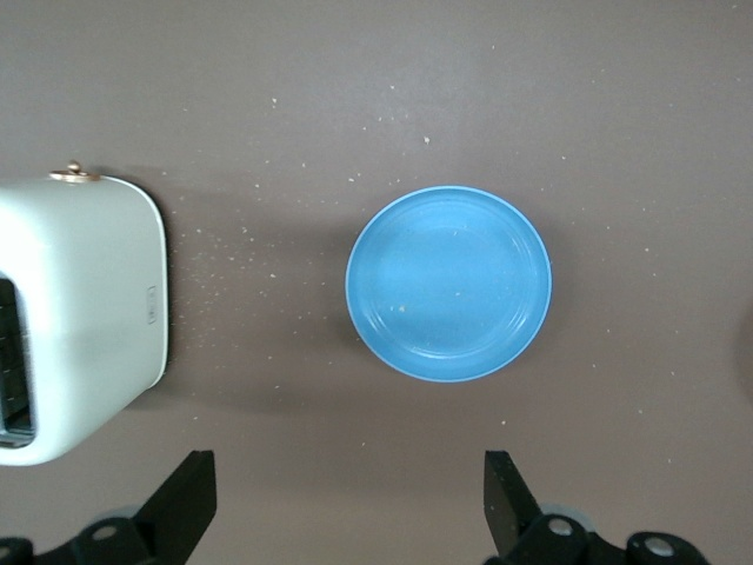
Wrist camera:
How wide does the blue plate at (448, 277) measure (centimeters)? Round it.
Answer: approximately 20cm
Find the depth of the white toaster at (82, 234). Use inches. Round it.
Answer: approximately 14in
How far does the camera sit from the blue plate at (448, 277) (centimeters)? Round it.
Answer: approximately 46cm
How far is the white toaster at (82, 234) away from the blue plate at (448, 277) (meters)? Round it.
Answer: approximately 0.32m
